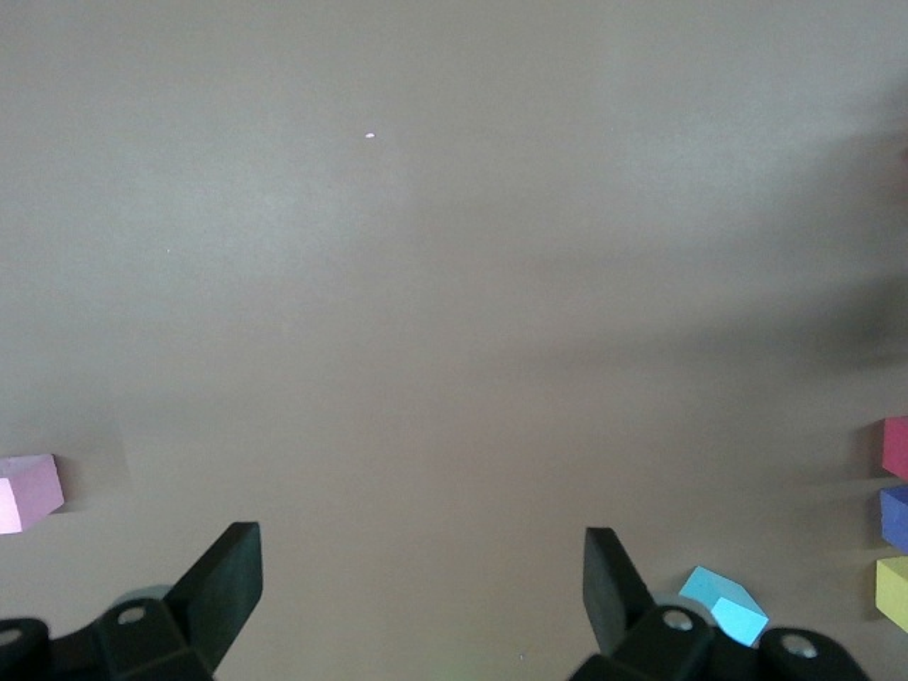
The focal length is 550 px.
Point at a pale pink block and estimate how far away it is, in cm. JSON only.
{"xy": [30, 483], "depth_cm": 56.7}
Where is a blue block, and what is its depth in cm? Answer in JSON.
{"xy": [735, 610], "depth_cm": 58.1}
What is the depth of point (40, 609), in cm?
63.6
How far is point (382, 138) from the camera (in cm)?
53.4
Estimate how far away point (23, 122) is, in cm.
52.7
